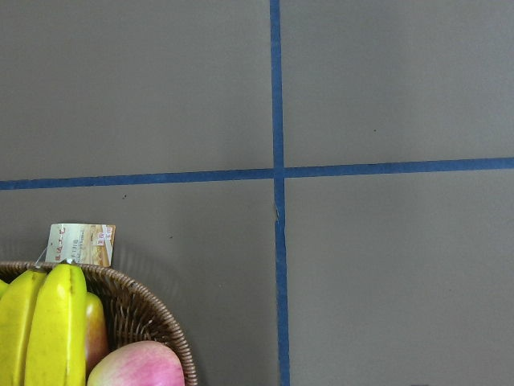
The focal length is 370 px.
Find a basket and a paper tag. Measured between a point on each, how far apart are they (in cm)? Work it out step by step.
Basket: at (138, 317), depth: about 35.6 cm
Paper tag: at (83, 243), depth: about 37.6 cm
Offset in the image plane: about 9.2 cm
Depth offset = 37.6 - 35.6 = 2.0 cm
Distance = sqrt(offset in the image plane^2 + depth offset^2) = sqrt(9.2^2 + 2.0^2) = 9.4 cm
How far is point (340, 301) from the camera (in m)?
0.35
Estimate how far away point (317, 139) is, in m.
0.36
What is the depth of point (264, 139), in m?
0.37
